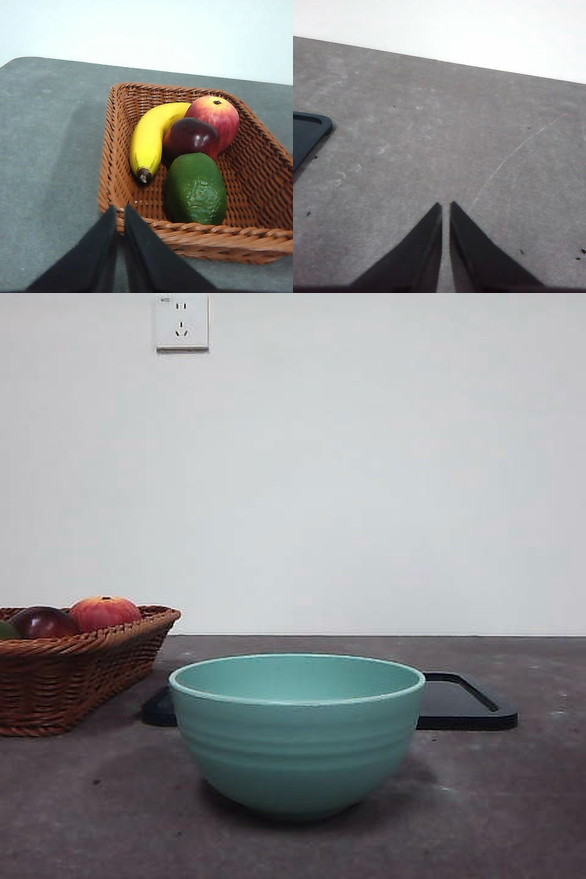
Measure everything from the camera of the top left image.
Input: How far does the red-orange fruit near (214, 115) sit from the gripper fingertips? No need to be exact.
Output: 25 cm
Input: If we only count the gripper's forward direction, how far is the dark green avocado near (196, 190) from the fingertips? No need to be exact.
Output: 11 cm
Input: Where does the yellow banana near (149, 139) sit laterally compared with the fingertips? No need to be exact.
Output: Right 3 cm
